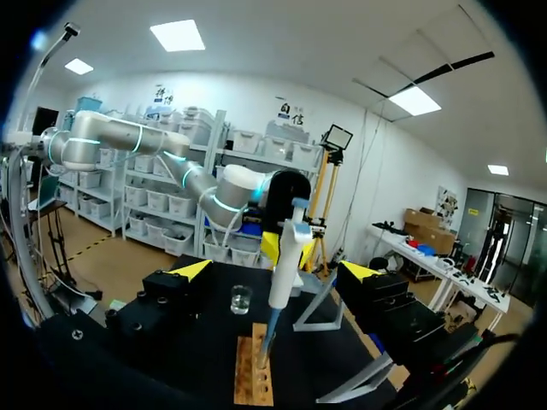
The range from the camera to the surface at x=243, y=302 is forty-nine centimetres.
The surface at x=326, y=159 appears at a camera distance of one hundred eighty centimetres.
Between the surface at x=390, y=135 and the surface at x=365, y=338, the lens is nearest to the surface at x=365, y=338.
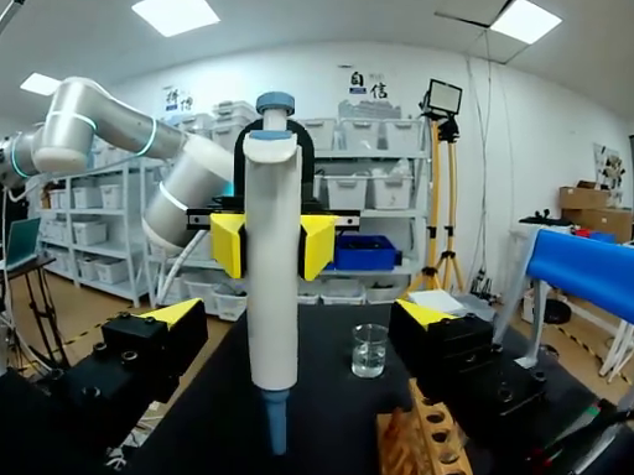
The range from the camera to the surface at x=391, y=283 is two hundred twenty-four centimetres.
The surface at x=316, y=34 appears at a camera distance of one hundred ninety-three centimetres.
